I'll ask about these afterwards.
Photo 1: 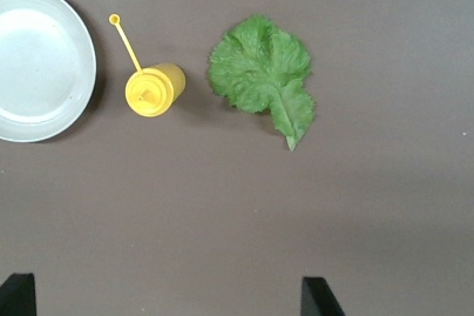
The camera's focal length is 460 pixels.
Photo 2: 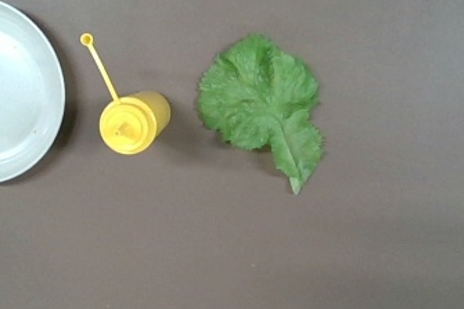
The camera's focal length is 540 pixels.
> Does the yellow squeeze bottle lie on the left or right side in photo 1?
Left.
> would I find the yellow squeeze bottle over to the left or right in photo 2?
Left.
